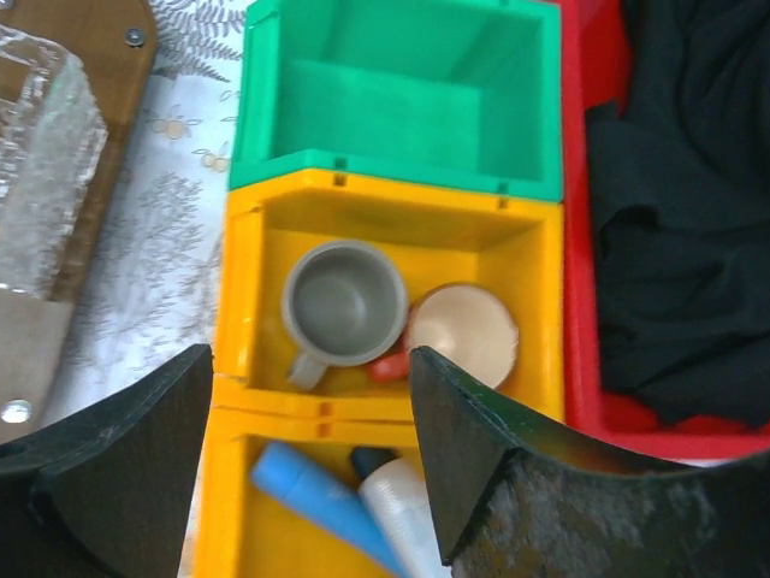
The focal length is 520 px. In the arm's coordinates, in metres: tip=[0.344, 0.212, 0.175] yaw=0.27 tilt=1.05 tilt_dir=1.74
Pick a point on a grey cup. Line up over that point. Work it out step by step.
Grey cup: pixel (343, 295)
Where the gripper would land: (263, 371)
Offset right in the picture ≈ 0.044 m
Offset up in the picture ≈ 0.043 m
Picture right, in the arm's axes = (cos(yaw), sin(yaw)) = (cos(0.27), sin(0.27)) = (0.964, 0.267)
Picture up, in the arm's axes = (-sin(yaw), cos(yaw)) = (-0.267, 0.964)
Move = offset right × picture right + offset up × picture up = 0.044 × (0.964, 0.267) + 0.043 × (-0.267, 0.964) = (0.031, 0.053) m
Target = tip + move = (0.344, 0.212) + (0.031, 0.053) = (0.375, 0.265) m
Length of the move = √(0.031² + 0.053²) = 0.061 m
Lined up already (within 0.02 m)? 0.061 ≥ 0.02, so no
